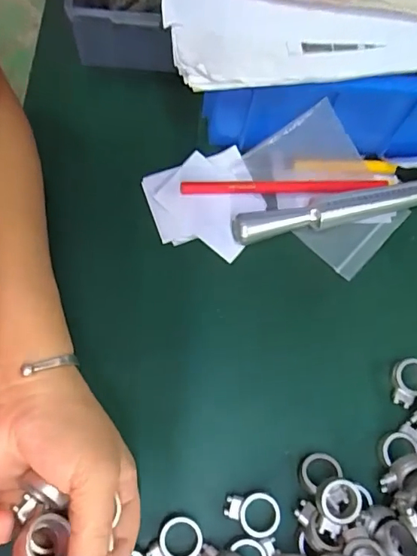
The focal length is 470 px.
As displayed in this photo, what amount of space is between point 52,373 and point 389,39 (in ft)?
0.916

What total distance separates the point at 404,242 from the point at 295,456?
18.2 centimetres

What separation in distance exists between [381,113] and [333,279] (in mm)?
116

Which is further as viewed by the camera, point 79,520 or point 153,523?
point 153,523

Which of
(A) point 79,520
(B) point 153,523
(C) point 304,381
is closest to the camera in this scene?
(A) point 79,520

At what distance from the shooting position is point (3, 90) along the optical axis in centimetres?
28.7

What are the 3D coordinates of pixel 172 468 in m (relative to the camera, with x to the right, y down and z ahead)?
(-0.023, 0.123, 0.288)

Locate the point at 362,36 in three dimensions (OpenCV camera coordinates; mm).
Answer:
(93, -145, 299)

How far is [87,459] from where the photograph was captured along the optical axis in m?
0.212

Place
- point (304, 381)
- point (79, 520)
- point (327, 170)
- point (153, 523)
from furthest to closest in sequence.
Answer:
point (327, 170), point (304, 381), point (153, 523), point (79, 520)

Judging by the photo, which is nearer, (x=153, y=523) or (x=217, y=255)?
(x=153, y=523)

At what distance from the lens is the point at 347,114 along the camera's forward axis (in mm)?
332

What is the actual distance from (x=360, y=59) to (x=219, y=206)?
0.418ft

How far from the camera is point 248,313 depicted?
13.28 inches

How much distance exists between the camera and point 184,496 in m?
0.281

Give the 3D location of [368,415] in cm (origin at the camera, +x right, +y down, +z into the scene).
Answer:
(11.0, 9.6, 31.3)

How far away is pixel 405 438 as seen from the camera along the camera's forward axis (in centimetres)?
30.0

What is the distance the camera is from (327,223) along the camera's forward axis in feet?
1.138

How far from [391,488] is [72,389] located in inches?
8.19

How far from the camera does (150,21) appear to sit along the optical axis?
34.6 centimetres

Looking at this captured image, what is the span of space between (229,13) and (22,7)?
4.857 ft

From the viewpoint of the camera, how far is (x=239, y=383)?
12.57 inches

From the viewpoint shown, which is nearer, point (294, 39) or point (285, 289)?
point (294, 39)
